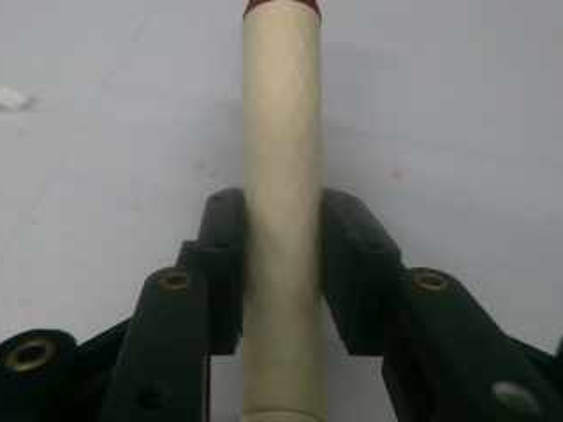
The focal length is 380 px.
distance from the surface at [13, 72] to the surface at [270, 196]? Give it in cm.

Straight line: 17 cm.

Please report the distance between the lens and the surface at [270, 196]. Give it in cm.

Approximately 9 cm.

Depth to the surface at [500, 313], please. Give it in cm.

13 cm.

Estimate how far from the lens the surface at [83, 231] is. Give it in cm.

It's about 14 cm away.

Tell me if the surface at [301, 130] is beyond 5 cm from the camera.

yes

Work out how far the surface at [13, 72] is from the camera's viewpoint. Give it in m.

0.18 m or so.

